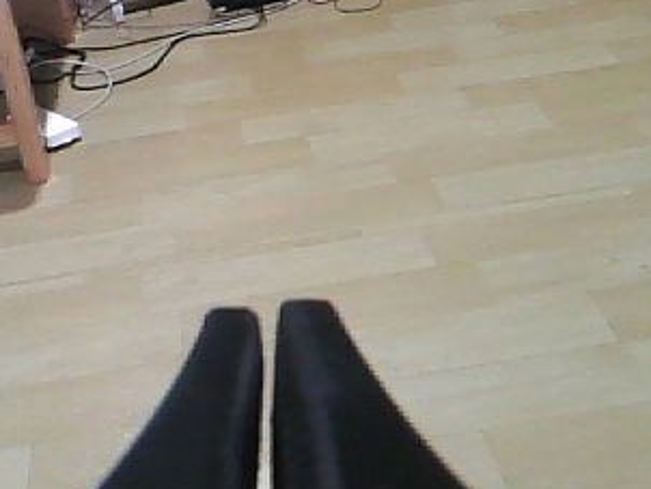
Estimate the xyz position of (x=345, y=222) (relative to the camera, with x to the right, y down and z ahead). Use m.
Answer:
(0.034, -0.037, 1.826)

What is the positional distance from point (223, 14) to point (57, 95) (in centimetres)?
56.7

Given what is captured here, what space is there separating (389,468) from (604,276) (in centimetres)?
159.8

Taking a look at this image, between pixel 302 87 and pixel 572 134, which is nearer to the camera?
pixel 572 134

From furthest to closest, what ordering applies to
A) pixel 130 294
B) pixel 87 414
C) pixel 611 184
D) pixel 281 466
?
1. pixel 611 184
2. pixel 130 294
3. pixel 87 414
4. pixel 281 466

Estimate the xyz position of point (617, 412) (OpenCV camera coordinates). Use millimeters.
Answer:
(365, 207, 1408)

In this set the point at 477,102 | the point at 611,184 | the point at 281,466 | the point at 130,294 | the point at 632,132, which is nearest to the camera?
the point at 281,466

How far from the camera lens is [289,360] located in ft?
0.361

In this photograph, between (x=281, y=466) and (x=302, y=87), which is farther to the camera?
(x=302, y=87)

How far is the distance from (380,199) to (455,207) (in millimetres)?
134

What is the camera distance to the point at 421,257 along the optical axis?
1714 mm

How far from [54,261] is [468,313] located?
709 millimetres

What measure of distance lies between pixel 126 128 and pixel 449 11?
87.8cm

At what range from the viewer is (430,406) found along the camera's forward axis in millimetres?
1435

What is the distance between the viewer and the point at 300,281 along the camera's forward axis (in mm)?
1684

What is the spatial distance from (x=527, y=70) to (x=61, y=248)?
1.047m

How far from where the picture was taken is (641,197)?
1.805m

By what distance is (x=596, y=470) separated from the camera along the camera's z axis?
4.367ft

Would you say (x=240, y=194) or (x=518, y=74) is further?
(x=518, y=74)

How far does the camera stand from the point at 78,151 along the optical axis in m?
2.152

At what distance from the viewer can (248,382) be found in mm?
110

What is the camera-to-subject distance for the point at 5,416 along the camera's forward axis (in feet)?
4.907

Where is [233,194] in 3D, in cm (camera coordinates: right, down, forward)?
(-16.7, -9.0, 194.5)
